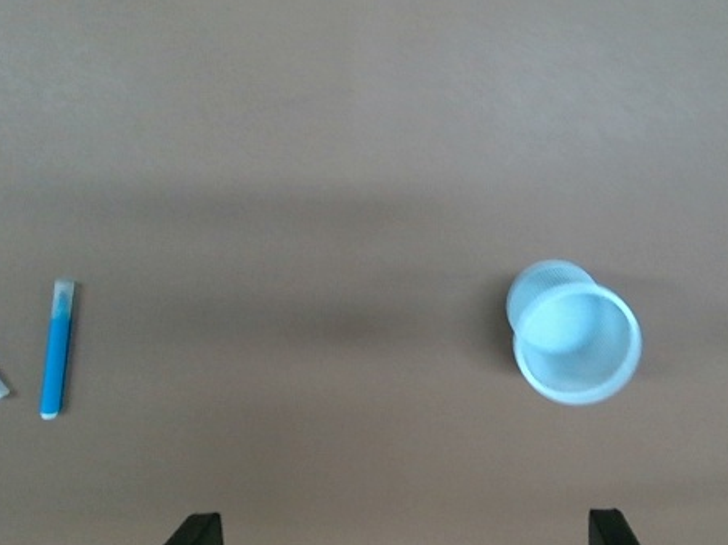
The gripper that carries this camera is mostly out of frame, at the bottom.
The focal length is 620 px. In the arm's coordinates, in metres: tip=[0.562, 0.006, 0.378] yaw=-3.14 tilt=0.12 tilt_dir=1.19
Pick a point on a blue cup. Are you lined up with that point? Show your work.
Blue cup: at (574, 334)
Where the gripper would land: (451, 263)
Offset right in the image ≈ 0.108 m
Offset up in the image ≈ -0.063 m
Image right, in the arm's axes = (cos(yaw), sin(yaw)) = (cos(-3.14), sin(-3.14)) = (-1.000, -0.002)
Image up, in the arm's axes = (-sin(yaw), cos(yaw)) = (0.002, -1.000)
Move = offset right × image right + offset up × image up = 0.108 × (-1.000, -0.002) + (-0.063) × (0.002, -1.000) = (-0.108, 0.063) m
Goal = tip + move = (0.562, 0.006) + (-0.108, 0.063) = (0.454, 0.069) m
Distance to move = √((-0.108)² + 0.063²) = 0.125 m
Lined up (within 0.02 m)? 0.125 ≥ 0.02, so no
